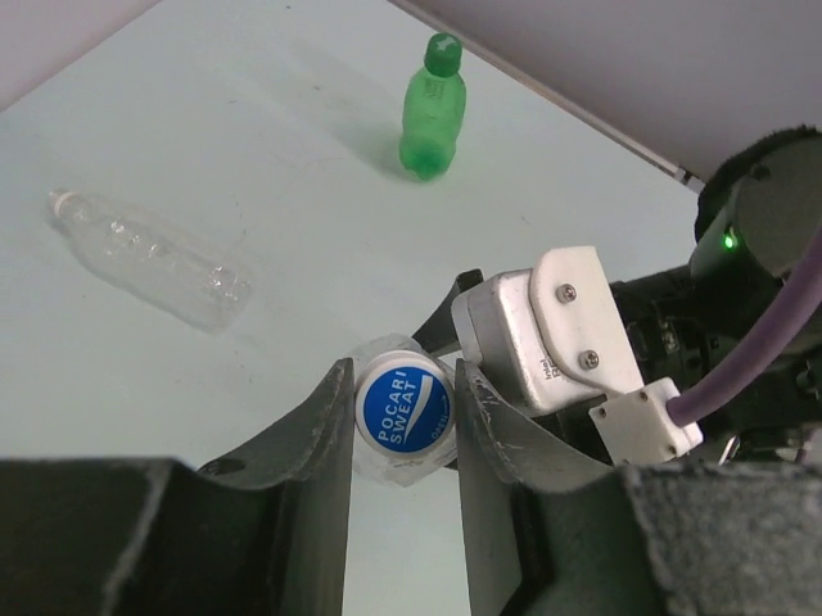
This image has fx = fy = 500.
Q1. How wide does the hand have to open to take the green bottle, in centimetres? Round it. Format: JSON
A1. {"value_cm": 6}

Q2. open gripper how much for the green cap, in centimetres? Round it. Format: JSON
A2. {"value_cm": 3}

